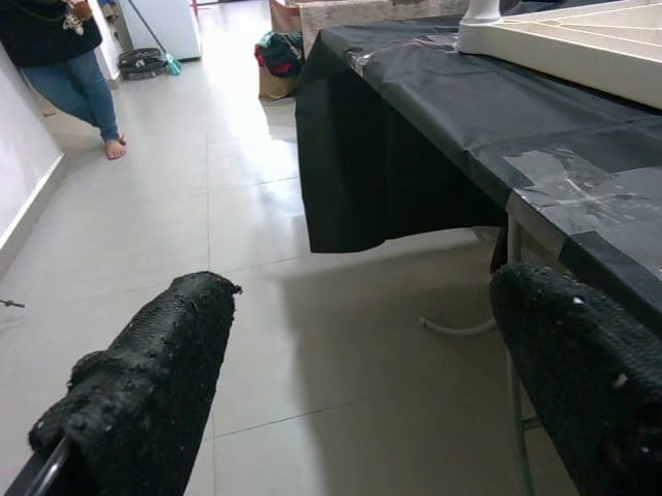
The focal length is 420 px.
**Question:** Estimate depth: the spot at [570, 39]. (in mm)
**Answer:** 456

**Question:** Which is nearer to the camera, would you say: the spot at [433, 130] or the spot at [190, 417]?
**Answer:** spot at [190, 417]

**Question:** i need the depth for the spot at [470, 129]
(in mm)
**Answer:** 368

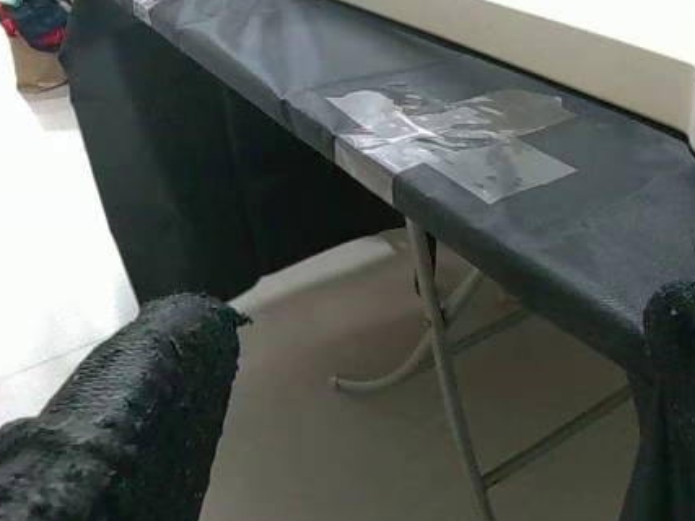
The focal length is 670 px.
**Question:** Estimate depth: the spot at [440, 87]. (in mm)
**Answer:** 400

**Question:** Which is nearer to the camera, would you say: the spot at [633, 171] or the spot at [75, 406]?
**Answer:** spot at [75, 406]

**Question:** i need the depth for the spot at [593, 253]
(in mm)
**Answer:** 239

